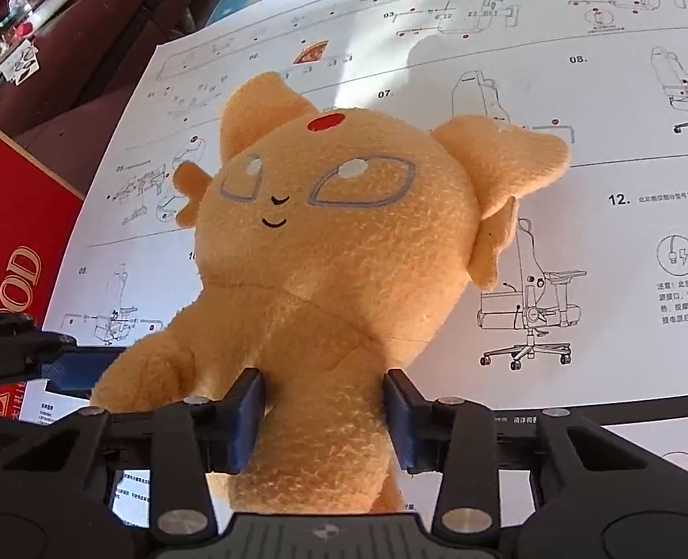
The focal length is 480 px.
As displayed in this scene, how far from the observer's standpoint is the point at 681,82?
0.726 ft

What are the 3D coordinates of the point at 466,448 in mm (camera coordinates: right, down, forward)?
(21, 29, 78)

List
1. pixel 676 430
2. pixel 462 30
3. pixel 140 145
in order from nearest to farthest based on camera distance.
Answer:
pixel 676 430 → pixel 462 30 → pixel 140 145

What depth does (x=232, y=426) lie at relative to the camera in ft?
0.305

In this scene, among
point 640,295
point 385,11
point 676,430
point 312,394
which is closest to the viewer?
point 312,394

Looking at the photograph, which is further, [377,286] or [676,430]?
[676,430]

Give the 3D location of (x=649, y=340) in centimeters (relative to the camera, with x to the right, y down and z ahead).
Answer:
(13.5, 2.8, 18.3)

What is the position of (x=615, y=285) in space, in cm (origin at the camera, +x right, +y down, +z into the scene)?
(12.6, 0.3, 19.9)

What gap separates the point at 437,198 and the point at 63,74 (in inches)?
51.50

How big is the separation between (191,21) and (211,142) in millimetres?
1464

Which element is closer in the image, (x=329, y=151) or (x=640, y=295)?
(x=329, y=151)

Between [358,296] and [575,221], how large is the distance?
155mm

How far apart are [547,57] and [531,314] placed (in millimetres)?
174

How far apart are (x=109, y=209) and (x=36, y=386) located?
17.0 centimetres

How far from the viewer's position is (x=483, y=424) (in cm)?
8.6

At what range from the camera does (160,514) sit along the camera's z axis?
0.057 meters

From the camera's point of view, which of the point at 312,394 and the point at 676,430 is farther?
the point at 676,430

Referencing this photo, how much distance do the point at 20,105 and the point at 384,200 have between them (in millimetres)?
1247

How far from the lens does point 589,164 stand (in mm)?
229

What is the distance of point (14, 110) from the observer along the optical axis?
95.7cm

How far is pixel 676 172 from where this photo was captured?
0.205 metres

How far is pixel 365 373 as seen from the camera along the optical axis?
117mm

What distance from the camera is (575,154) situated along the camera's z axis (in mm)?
235
